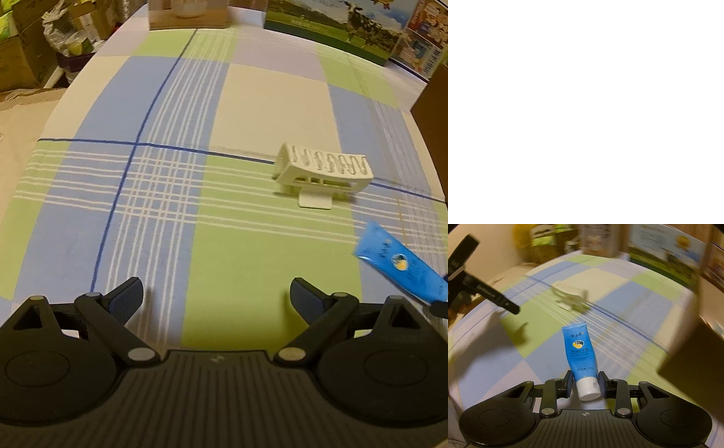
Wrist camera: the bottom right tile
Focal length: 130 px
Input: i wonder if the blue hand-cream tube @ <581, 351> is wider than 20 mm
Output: yes
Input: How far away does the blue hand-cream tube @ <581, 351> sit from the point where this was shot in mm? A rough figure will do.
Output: 157
